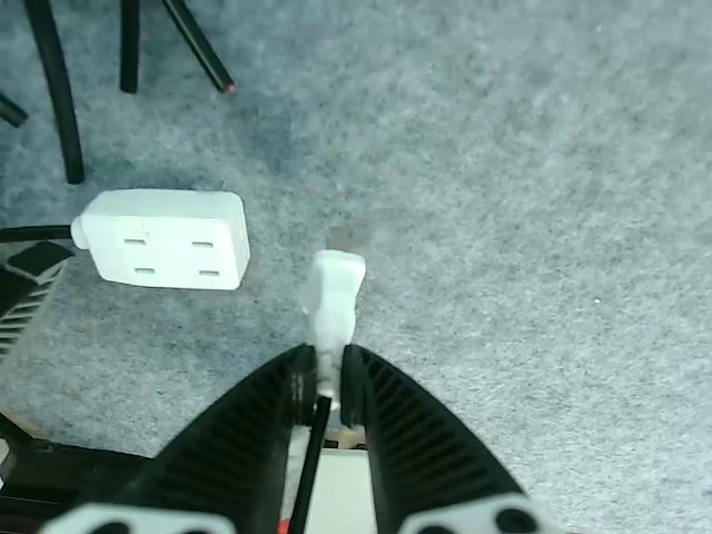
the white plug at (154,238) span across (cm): 3.3
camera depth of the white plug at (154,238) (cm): 15.9
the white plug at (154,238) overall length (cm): 5.6
